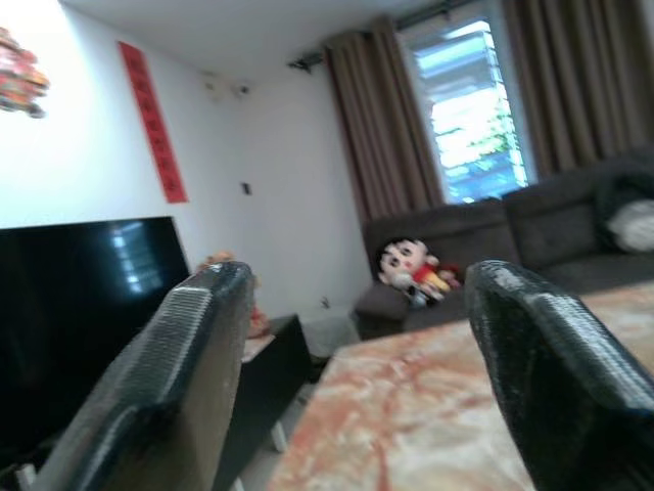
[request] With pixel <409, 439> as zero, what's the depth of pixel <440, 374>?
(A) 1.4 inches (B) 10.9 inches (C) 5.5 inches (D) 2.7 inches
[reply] C
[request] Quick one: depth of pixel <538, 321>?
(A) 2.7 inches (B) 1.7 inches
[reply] A
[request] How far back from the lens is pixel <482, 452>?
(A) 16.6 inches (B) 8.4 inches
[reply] A
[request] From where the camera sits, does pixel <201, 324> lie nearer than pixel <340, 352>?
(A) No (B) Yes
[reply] B
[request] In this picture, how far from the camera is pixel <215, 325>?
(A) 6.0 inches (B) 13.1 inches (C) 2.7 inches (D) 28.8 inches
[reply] C
